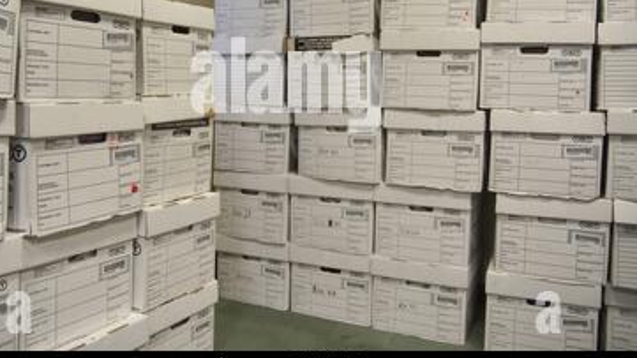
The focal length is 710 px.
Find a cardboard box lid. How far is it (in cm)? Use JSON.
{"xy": [76, 119], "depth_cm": 162.1}
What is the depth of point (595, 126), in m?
2.157
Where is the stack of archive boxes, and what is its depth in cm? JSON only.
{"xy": [546, 145], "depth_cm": 221.7}
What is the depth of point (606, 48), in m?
2.161
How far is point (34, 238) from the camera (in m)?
1.545
